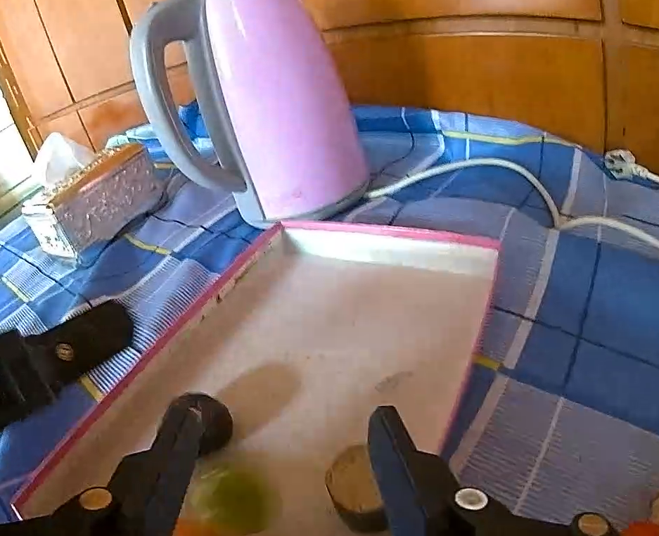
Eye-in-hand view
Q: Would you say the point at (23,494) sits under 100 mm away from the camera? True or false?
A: false
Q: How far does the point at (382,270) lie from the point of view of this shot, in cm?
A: 32.4
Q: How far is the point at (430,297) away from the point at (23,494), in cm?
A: 28.5
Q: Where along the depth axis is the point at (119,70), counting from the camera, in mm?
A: 765
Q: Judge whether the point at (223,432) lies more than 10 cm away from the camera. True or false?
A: true
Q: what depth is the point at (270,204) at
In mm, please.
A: 396
